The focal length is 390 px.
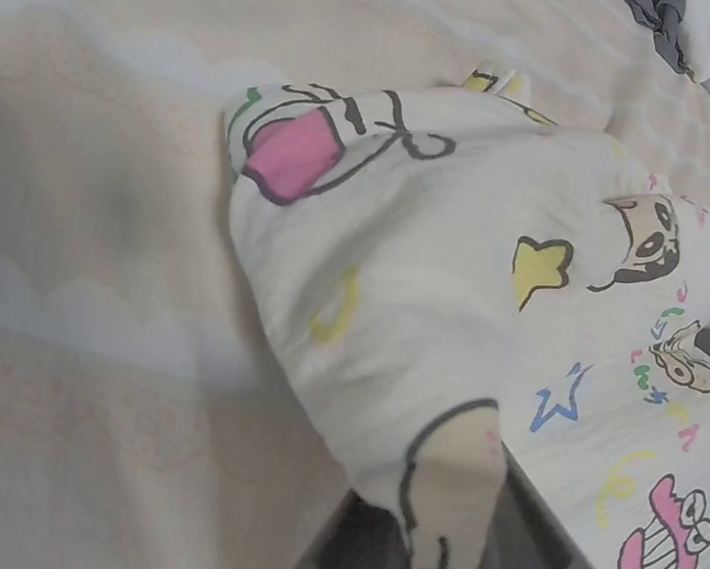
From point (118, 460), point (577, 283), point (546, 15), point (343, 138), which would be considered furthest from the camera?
point (546, 15)

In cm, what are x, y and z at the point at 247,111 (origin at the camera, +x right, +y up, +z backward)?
(-3.2, 4.9, -10.7)

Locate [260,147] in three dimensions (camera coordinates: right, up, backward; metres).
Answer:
(-0.027, 0.038, -0.106)

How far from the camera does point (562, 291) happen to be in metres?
0.122

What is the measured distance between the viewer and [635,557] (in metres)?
0.122

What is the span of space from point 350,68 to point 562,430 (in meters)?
0.153

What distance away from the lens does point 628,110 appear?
206mm

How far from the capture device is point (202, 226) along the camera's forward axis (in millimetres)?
96

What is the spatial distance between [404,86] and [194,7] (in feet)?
0.254

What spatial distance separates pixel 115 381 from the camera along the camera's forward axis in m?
0.083

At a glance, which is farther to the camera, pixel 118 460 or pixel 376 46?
pixel 376 46

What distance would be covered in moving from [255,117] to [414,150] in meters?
0.049

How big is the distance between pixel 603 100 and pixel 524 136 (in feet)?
0.491

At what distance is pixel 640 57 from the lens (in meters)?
0.250

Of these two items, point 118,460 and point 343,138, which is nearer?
point 118,460

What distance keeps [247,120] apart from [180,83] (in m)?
0.022

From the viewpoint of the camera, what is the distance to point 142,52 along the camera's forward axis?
0.096 m

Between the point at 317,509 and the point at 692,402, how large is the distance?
18.3 centimetres

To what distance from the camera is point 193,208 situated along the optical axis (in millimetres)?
96

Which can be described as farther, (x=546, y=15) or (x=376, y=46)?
(x=546, y=15)

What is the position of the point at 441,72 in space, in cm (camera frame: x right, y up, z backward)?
(3.3, 8.6, -14.1)

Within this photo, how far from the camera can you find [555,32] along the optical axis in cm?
18.7

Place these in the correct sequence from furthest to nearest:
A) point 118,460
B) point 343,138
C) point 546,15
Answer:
1. point 546,15
2. point 343,138
3. point 118,460
